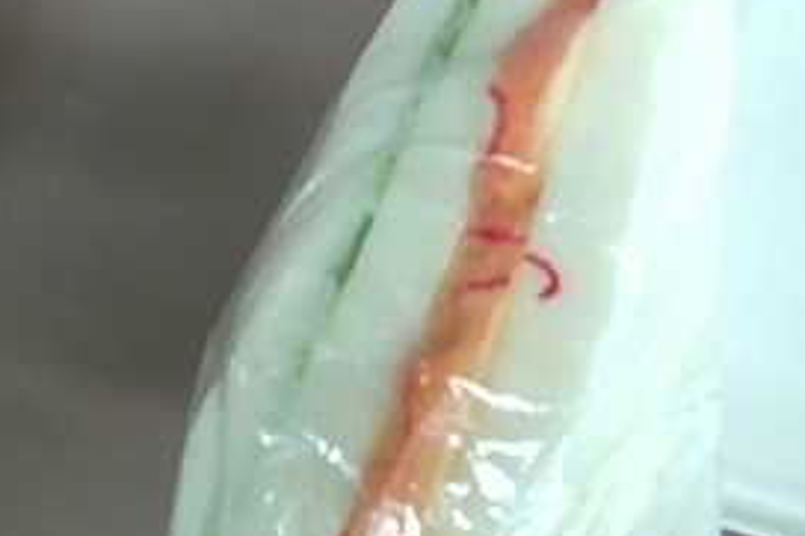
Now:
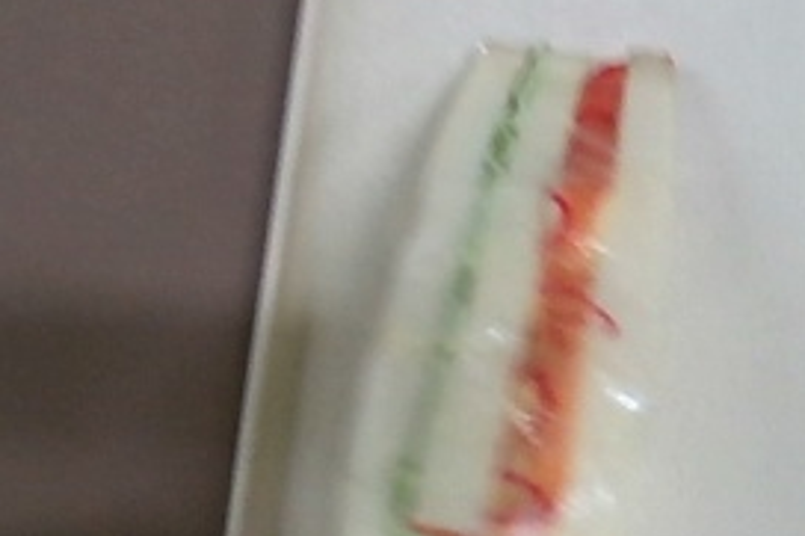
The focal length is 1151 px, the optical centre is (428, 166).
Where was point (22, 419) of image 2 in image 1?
hidden
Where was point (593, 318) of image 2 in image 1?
moved
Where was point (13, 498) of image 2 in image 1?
hidden
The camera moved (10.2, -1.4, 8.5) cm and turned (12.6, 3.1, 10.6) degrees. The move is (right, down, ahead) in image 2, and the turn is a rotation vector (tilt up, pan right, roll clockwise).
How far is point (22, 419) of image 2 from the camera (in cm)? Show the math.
In image 1: hidden, so can't triangulate
Depth by eye ≈ 27.9 cm
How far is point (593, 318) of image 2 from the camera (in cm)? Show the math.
In image 1: it moved, so can't triangulate
Depth by eye ≈ 24.0 cm
